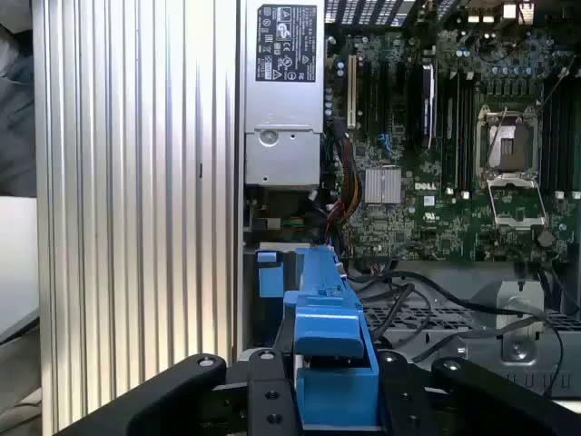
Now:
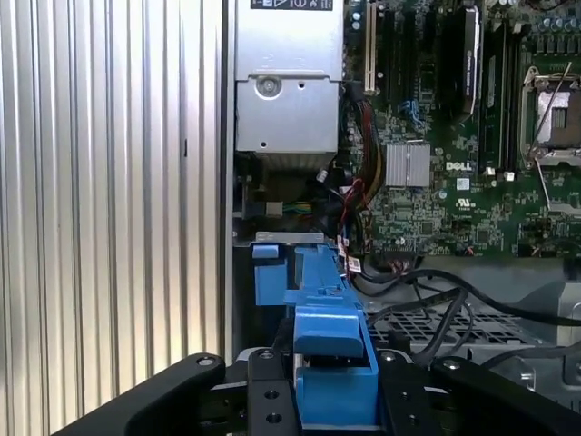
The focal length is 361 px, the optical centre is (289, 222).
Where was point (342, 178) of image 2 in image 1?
[328, 197]
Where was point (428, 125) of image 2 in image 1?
[400, 153]
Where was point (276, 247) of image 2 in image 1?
[274, 254]
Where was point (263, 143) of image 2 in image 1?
[265, 178]
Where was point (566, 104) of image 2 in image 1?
[512, 136]
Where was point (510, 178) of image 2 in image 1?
[466, 196]
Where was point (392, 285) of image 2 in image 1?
[370, 284]
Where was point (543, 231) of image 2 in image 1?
[494, 239]
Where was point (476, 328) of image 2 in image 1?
[436, 318]
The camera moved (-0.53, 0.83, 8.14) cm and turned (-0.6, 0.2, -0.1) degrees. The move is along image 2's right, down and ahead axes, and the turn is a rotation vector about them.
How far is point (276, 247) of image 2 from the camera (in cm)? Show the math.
Match in image 1: (274, 254)
Lens distortion: small
Without the rotation = (274, 254) rotated by (0.6, -0.2, 0.1) degrees = (273, 250)
Disparity in x = 273 − 276 = -3 px, too small to triangulate
Depth by eye ≈ 23.0 cm
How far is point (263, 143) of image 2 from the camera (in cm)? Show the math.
Match in image 1: (265, 178)
Lens distortion: small
Without the rotation = (265, 178) rotated by (0.6, -0.2, 0.1) degrees = (264, 174)
Disparity in y = 174 − 143 = 31 px
Pixels from centre = 174 − 222 = -48 px
Depth = (focal length × move down − pixels from centre × move ahead) / disparity = (361 × 0.83 − (-48) × 8.14) / 31 = (299.63 − (-390.72)) / 31 = 690.35 / 31 = 22.3 cm
